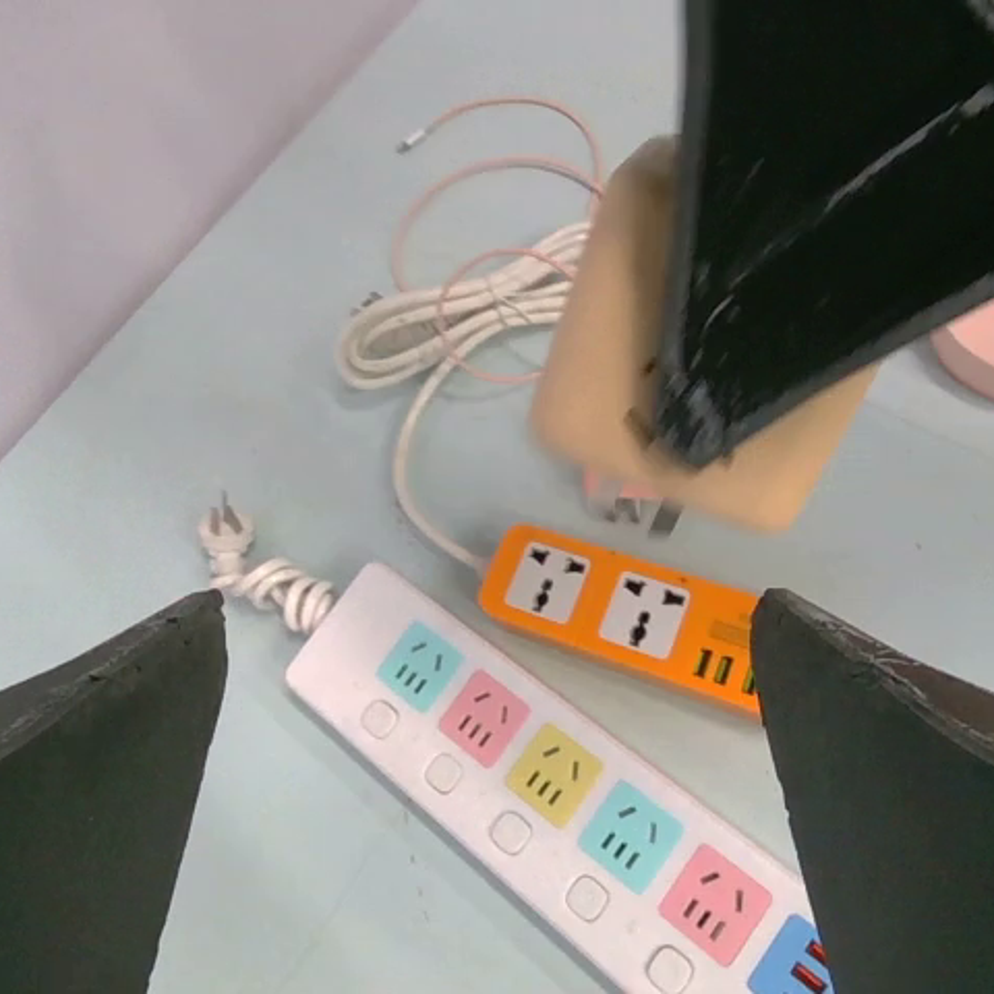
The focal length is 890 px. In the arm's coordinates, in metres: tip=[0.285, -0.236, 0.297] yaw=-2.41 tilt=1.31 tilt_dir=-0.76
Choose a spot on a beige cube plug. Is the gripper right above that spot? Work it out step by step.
Beige cube plug: at (750, 491)
Where the gripper would land: (696, 790)
Error right in the image ≈ 0.045 m
Error up in the image ≈ 0.027 m
Image right, in the arm's axes = (cos(yaw), sin(yaw)) = (cos(-2.41), sin(-2.41)) = (-0.744, -0.668)
Image up, in the arm's axes = (-sin(yaw), cos(yaw)) = (0.668, -0.744)
Move = error right · image right + error up · image up = 0.045 · (-0.744, -0.668) + 0.027 · (0.668, -0.744) = (-0.015, -0.050) m
Goal = tip + move = (0.285, -0.236) + (-0.015, -0.050) = (0.270, -0.286) m
Length of the move = √((-0.015)² + (-0.050)²) = 0.052 m
Lined up (within 0.02 m)? 0.052 ≥ 0.02, so no
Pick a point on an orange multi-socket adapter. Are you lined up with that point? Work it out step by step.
Orange multi-socket adapter: at (578, 595)
Where the gripper would land: (696, 790)
Error right in the image ≈ -0.042 m
Error up in the image ≈ 0.088 m
Image right, in the arm's axes = (cos(yaw), sin(yaw)) = (cos(-2.41), sin(-2.41)) = (-0.744, -0.668)
Image up, in the arm's axes = (-sin(yaw), cos(yaw)) = (0.668, -0.744)
Move = error right · image right + error up · image up = -0.042 · (-0.744, -0.668) + 0.088 · (0.668, -0.744) = (0.090, -0.037) m
Goal = tip + move = (0.285, -0.236) + (0.090, -0.037) = (0.375, -0.273) m
Length of the move = √(0.090² + (-0.037)²) = 0.097 m
Lined up (within 0.02 m)? 0.097 ≥ 0.02, so no
